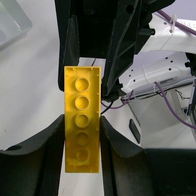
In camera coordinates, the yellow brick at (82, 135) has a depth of 0.140 m.
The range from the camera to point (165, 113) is 1.112 m.
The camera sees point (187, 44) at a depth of 0.347 m.
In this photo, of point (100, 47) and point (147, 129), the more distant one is point (147, 129).
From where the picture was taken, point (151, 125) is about 1.190 m away.
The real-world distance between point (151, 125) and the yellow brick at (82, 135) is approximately 1.137 m.
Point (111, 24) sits 0.178 m from the camera.
